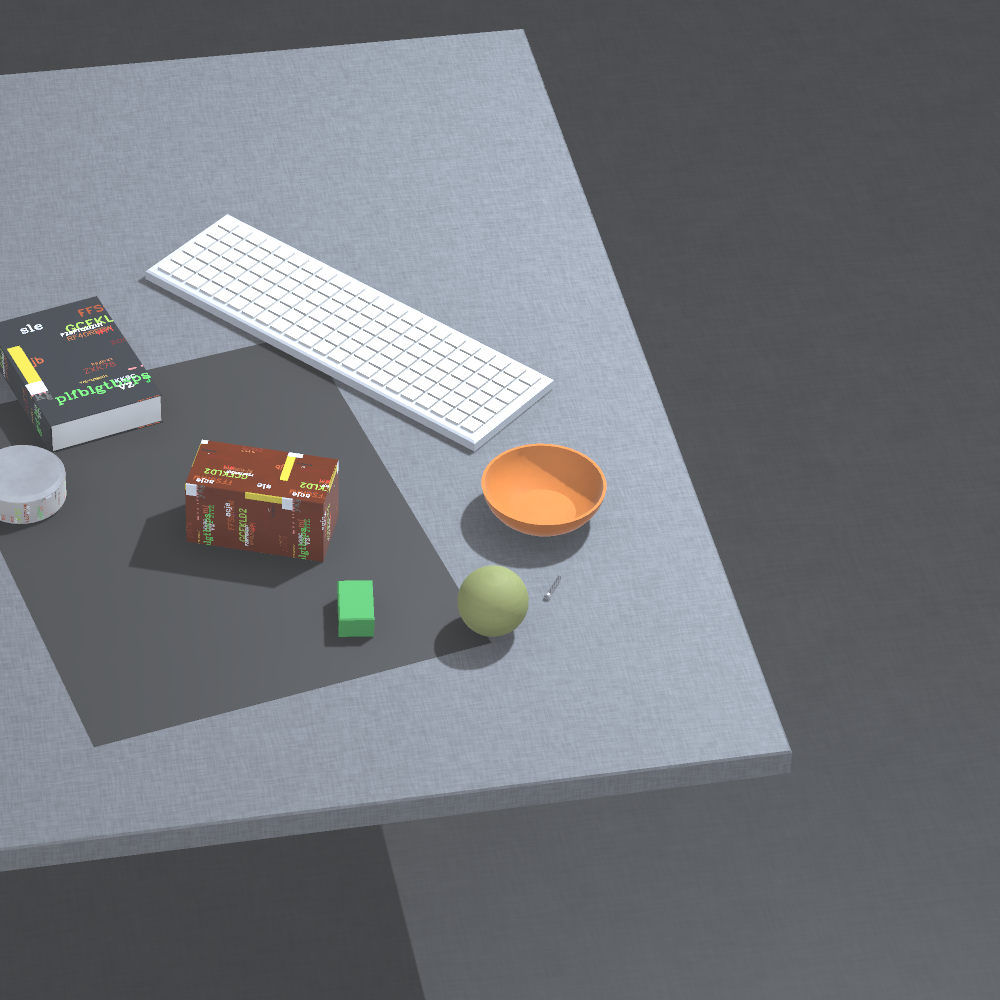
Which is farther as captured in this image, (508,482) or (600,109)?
(600,109)

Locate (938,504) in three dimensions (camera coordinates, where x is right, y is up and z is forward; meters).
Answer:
(0.553, -0.006, 4.812)

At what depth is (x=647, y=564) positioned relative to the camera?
3.66 m

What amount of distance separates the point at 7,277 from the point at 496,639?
738 mm

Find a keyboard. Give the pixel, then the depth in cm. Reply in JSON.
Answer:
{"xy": [351, 331], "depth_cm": 389.2}

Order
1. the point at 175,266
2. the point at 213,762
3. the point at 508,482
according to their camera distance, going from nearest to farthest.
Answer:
the point at 213,762 < the point at 508,482 < the point at 175,266

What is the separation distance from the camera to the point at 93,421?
3759mm

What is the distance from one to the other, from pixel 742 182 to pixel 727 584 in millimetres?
1758

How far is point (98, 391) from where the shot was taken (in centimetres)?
377.7

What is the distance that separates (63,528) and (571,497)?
0.49m

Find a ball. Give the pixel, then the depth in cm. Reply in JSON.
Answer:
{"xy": [493, 601], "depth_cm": 353.3}

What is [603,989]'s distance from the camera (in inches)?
164.48

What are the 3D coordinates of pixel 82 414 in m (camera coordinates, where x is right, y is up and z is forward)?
(-0.410, 0.084, 3.749)

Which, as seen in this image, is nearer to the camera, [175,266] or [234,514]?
[234,514]

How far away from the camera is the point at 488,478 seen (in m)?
3.70

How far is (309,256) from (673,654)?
684 mm

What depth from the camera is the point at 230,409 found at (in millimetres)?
3818

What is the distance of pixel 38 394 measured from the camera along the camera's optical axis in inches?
148.44

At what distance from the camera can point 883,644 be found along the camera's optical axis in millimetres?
4613
